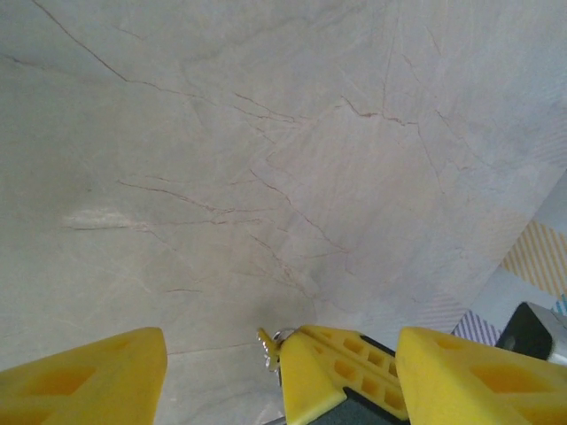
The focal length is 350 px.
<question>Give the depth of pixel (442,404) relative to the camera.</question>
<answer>7.0 centimetres</answer>
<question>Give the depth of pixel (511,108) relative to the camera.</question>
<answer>26.4 centimetres</answer>
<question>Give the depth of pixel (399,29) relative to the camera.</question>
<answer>15.3 centimetres</answer>
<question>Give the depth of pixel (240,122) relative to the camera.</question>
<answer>12.8 centimetres</answer>
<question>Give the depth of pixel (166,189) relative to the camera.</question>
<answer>12.3 centimetres</answer>
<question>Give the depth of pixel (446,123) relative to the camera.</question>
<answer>21.6 centimetres</answer>
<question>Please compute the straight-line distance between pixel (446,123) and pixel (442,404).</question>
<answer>18.8 centimetres</answer>
